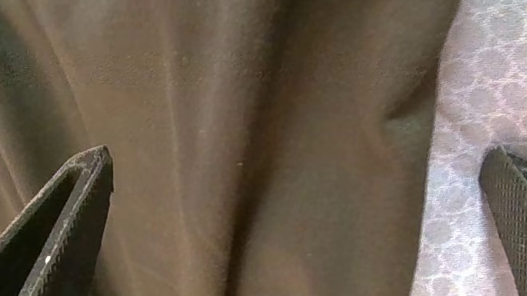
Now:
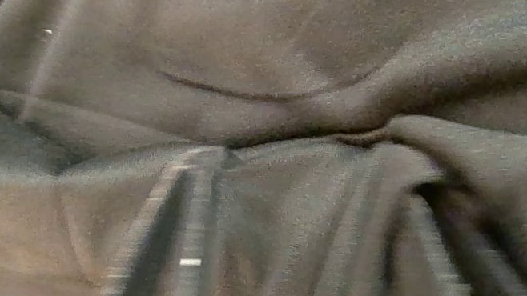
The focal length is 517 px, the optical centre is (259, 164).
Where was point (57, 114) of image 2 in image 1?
out of view
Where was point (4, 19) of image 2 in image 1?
out of view
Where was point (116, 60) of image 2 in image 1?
out of view
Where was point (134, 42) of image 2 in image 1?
out of view
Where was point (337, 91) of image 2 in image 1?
out of view
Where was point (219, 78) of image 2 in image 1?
out of view
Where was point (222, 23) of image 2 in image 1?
out of view
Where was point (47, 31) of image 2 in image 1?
out of view
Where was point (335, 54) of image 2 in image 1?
out of view
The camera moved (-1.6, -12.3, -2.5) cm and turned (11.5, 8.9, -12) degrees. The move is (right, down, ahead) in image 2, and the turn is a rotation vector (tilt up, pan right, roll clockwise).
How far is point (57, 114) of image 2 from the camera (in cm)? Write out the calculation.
In image 1: out of view, so can't triangulate
Depth ≈ 18.9 cm
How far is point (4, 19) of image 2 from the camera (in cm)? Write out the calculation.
In image 1: out of view, so can't triangulate
Depth ≈ 19.1 cm
